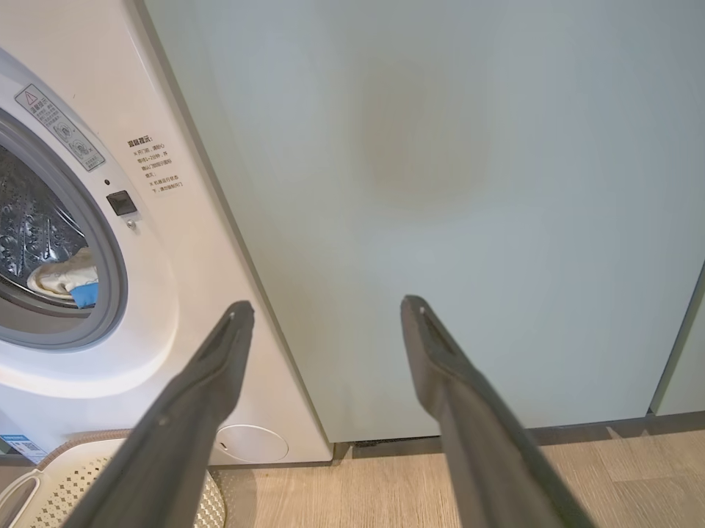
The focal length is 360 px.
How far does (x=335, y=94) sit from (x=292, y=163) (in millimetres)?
63

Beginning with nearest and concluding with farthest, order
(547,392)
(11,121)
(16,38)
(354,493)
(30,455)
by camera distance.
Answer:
1. (16,38)
2. (11,121)
3. (547,392)
4. (354,493)
5. (30,455)

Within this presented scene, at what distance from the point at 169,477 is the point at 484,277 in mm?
333

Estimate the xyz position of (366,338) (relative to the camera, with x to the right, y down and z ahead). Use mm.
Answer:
(15, 83, 398)

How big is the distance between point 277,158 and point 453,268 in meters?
0.190

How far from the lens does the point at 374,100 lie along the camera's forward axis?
0.864 ft

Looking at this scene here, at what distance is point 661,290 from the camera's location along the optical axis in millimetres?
357

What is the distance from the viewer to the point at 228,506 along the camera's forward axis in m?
0.549

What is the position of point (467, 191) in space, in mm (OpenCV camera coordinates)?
(96, -60, 303)

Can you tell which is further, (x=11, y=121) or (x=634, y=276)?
(x=634, y=276)

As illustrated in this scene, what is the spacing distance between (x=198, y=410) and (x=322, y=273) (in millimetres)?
281

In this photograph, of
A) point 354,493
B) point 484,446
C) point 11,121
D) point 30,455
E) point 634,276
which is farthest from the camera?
point 30,455

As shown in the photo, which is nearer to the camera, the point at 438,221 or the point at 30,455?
the point at 438,221

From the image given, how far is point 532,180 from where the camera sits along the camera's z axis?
0.973 feet

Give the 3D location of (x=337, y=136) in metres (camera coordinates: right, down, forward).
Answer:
(-0.011, -0.099, 0.278)

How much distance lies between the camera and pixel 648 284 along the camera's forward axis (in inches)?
13.93

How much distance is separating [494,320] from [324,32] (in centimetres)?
30.8

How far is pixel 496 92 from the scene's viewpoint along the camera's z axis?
0.261m

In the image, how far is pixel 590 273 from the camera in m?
0.346

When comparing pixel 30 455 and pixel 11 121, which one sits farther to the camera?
pixel 30 455

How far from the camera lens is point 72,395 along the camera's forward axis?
0.485 meters

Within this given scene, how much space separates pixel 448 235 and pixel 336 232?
10.0 centimetres

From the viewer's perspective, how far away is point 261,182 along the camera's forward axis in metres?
0.299
